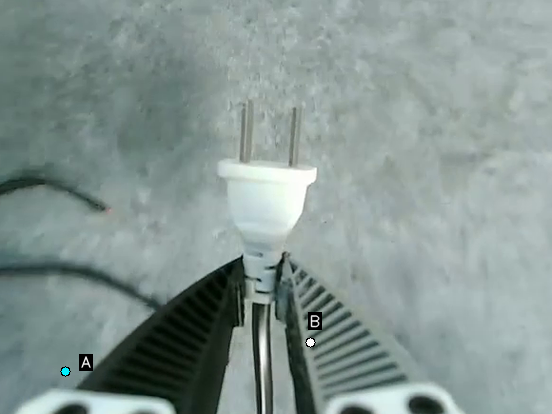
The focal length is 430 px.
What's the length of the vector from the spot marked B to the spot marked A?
19.9 centimeters
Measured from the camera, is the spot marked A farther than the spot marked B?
yes
